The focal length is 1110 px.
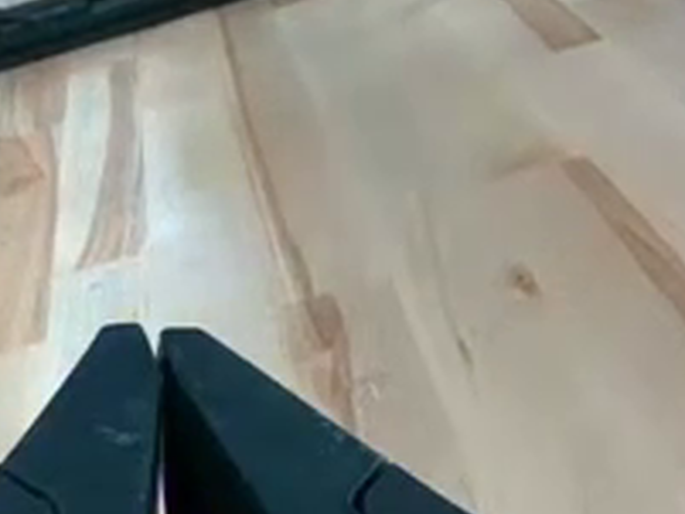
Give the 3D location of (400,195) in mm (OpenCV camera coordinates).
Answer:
(21, -25, 465)

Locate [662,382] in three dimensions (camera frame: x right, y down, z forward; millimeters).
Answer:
(87, 35, 348)

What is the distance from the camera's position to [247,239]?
46.0 centimetres

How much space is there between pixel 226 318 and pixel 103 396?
33.0 centimetres

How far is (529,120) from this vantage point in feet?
1.62

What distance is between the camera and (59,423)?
0.264ft

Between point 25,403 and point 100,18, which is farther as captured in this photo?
point 100,18

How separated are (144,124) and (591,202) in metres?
0.24

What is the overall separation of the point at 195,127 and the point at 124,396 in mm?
483

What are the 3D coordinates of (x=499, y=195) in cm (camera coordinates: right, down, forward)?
(5.7, -2.4, 45.0)

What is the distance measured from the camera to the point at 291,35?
641 mm

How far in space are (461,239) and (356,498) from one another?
0.36m

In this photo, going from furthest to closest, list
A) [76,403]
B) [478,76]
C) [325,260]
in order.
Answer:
[478,76], [325,260], [76,403]

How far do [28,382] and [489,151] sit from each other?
0.21 meters

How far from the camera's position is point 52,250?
19.02 inches

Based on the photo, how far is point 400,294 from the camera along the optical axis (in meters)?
0.41

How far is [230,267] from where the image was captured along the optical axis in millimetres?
444

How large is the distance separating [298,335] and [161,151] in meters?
0.18

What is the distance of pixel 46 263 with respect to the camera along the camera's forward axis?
0.47 meters

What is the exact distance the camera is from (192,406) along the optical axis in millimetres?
88

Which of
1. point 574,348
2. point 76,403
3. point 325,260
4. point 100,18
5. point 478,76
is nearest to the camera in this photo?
point 76,403
